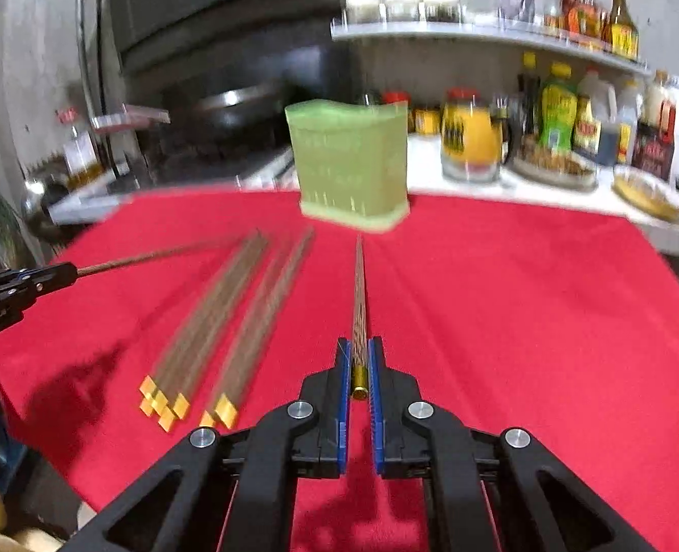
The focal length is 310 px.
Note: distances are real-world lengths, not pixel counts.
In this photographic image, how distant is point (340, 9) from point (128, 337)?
0.847 meters

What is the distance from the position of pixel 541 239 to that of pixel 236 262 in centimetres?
35.3

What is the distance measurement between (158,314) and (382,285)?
22.7 cm

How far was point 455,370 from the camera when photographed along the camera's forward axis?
0.203m

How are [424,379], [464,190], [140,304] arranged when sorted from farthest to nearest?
[464,190], [140,304], [424,379]

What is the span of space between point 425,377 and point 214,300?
8.04 inches

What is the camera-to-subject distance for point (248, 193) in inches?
19.85

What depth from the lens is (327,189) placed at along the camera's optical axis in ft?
1.235

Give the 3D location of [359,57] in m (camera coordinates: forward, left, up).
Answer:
(0.690, -0.046, 0.582)

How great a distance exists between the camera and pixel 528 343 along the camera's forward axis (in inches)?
8.22

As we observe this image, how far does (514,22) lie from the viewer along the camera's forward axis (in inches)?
17.41

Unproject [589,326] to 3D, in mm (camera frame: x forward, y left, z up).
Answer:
(206, -216, -45)

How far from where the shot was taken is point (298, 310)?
0.888 ft

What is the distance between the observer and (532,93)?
0.573 m

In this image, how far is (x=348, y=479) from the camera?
153 millimetres

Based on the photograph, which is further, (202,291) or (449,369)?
(202,291)

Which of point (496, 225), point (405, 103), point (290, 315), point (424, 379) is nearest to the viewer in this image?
point (424, 379)

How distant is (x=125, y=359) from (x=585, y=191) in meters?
0.711

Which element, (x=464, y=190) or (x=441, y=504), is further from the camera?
(x=464, y=190)

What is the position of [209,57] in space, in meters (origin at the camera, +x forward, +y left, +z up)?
(0.763, 0.428, 0.689)

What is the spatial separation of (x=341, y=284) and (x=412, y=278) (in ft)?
0.219

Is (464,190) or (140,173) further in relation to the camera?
(140,173)

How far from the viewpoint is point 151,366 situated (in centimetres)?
22.9
